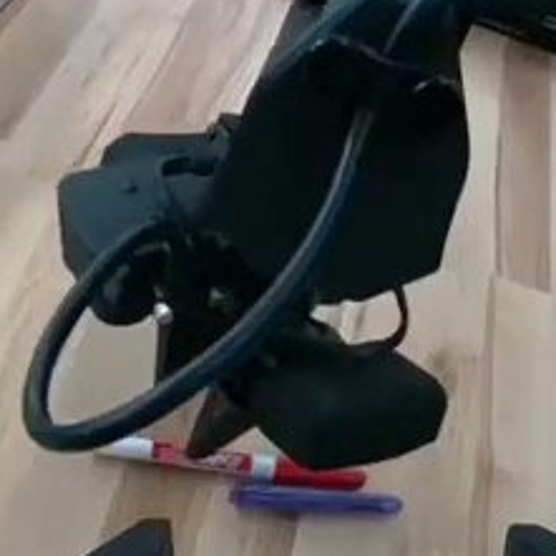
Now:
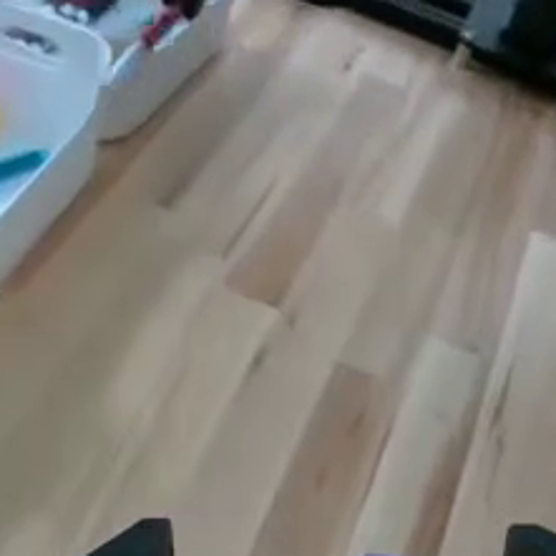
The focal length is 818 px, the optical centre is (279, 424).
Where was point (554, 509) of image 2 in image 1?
hidden
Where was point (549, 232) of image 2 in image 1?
hidden
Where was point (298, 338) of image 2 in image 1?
hidden
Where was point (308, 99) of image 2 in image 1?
[141, 14]
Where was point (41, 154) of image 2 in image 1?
out of view
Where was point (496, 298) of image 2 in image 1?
hidden
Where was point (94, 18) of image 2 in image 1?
out of view
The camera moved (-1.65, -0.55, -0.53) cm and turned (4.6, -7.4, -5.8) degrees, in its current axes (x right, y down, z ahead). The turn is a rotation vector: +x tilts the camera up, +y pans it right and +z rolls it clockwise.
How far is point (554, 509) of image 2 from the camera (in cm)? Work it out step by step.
In image 1: hidden, so can't triangulate
Depth by eye ≈ 44.3 cm
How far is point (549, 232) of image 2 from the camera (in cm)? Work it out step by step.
In image 1: hidden, so can't triangulate
Depth by eye ≈ 58.5 cm
